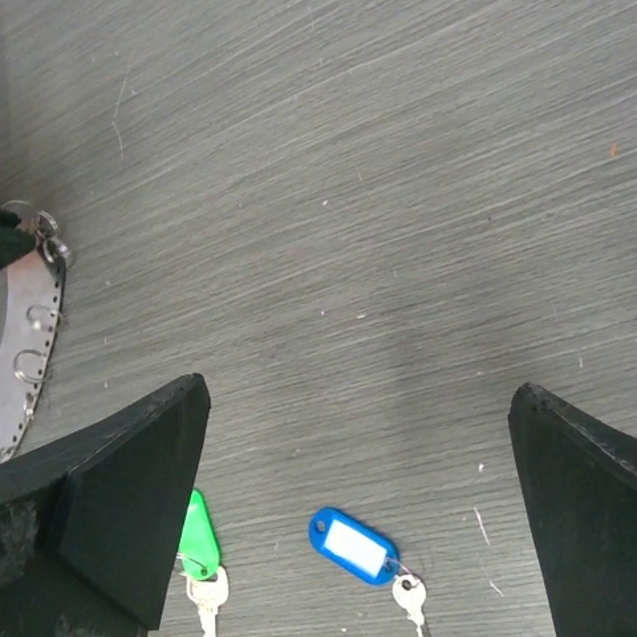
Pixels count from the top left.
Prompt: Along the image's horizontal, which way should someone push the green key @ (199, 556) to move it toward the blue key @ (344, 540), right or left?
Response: right

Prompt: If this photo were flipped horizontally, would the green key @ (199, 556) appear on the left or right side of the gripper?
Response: right

